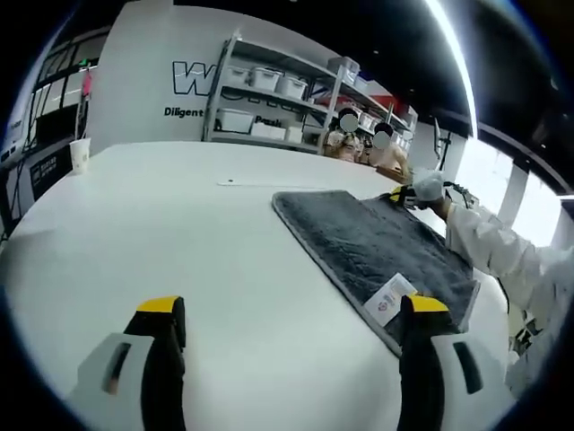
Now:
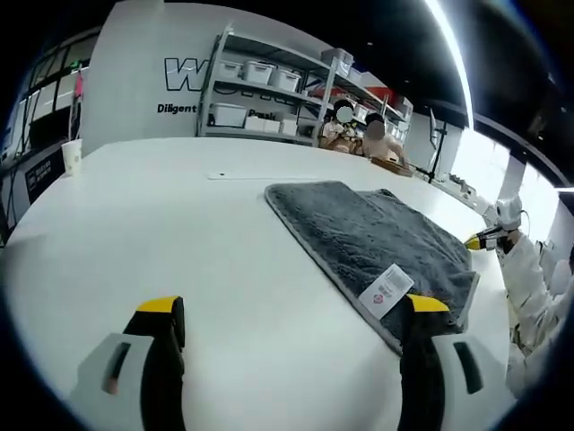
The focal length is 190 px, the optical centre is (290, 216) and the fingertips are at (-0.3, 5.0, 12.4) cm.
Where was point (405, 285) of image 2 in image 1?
[408, 294]
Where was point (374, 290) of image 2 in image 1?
[379, 298]
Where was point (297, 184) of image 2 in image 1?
[303, 193]
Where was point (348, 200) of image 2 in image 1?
[353, 210]
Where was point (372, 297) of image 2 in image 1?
[377, 305]
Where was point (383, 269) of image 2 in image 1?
[388, 278]
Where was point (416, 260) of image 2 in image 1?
[419, 270]
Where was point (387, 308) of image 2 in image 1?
[390, 315]
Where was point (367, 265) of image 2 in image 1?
[372, 274]
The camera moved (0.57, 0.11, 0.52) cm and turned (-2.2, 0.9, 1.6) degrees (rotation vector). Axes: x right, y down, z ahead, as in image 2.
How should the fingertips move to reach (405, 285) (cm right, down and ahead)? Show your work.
Match in image 1: (408, 294)
Lens distortion: too large to triangulate
Estimated depth ≈ 14.5 cm
Right of the camera ≈ 10.8 cm
Down from the camera ≈ 6.5 cm
From the fingertips = (right, down, depth) − fingertips = (10.8, 6.5, 14.5) − (-0.3, 5.0, 12.4) = (11.1, 1.5, 2.1) cm
Between the fingers? no
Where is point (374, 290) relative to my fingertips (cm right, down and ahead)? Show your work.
Match in image 1: (379, 298)
Lens distortion: too large to triangulate
Estimated depth ≈ 15.0 cm
Right of the camera ≈ 7.5 cm
Down from the camera ≈ 6.7 cm
From the fingertips = (right, down, depth) − fingertips = (7.5, 6.7, 15.0) − (-0.3, 5.0, 12.4) = (7.8, 1.7, 2.6) cm
Between the fingers? no
